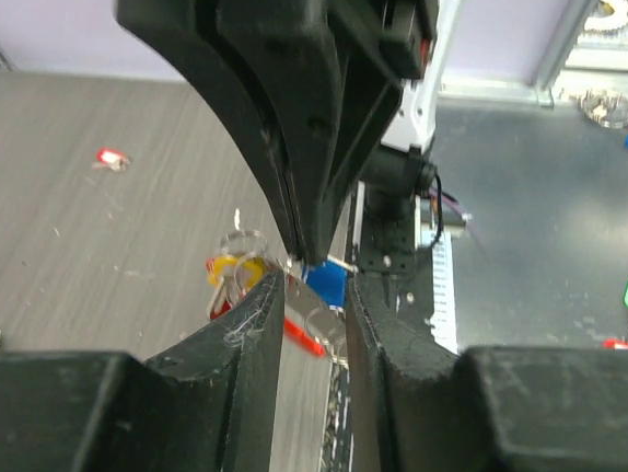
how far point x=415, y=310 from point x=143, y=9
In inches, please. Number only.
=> 18.3
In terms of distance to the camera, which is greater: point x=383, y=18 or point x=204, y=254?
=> point x=204, y=254
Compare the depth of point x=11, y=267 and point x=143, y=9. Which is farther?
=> point x=11, y=267
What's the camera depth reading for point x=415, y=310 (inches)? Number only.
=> 19.9
